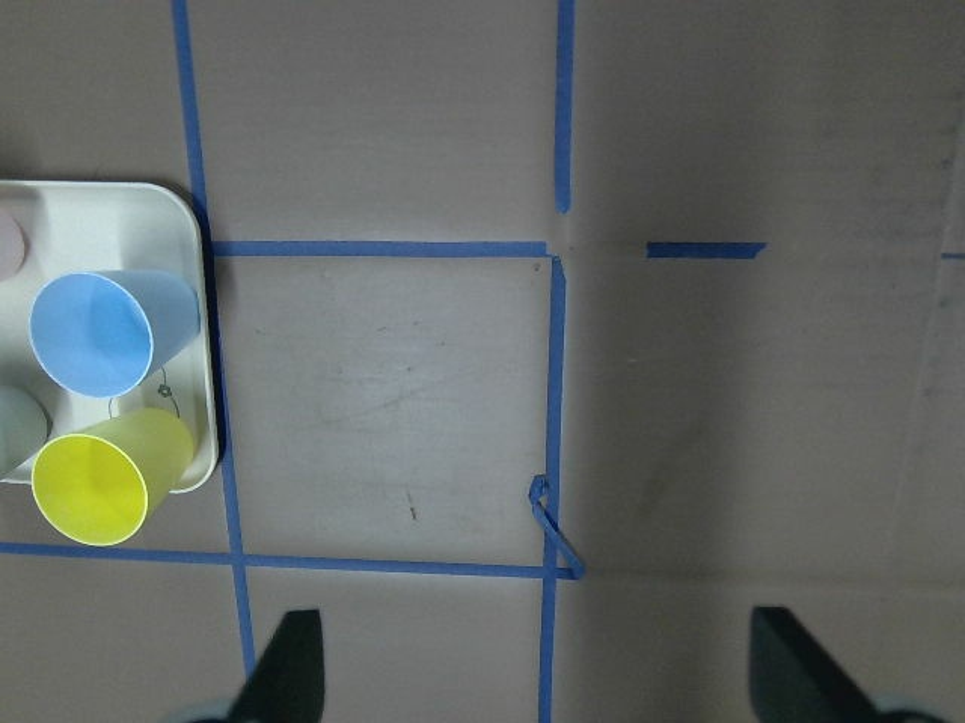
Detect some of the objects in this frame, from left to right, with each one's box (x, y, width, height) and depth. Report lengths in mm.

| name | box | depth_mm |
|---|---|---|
| white tray | [0, 181, 219, 312] | 478 |
| blue plastic cup | [29, 270, 170, 128] | 458 |
| yellow plastic cup | [32, 408, 163, 137] | 482 |

